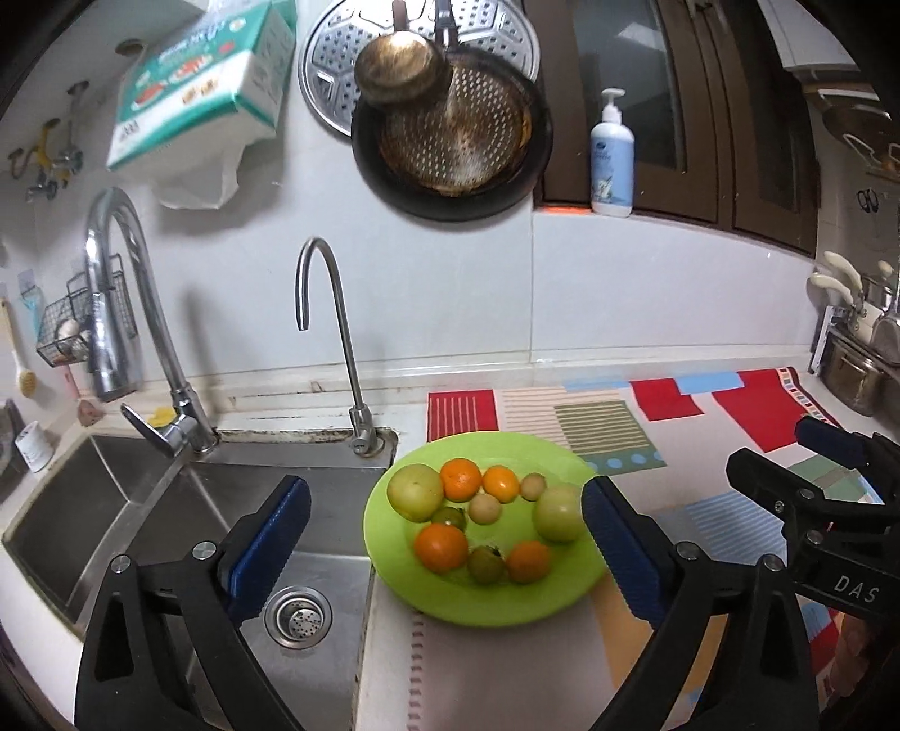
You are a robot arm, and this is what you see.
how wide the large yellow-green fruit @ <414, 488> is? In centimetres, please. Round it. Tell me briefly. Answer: 5 cm wide.
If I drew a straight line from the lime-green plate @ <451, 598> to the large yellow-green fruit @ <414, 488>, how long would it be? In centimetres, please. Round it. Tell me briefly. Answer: 10 cm or so.
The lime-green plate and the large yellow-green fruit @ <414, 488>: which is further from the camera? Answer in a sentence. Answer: The large yellow-green fruit is further away.
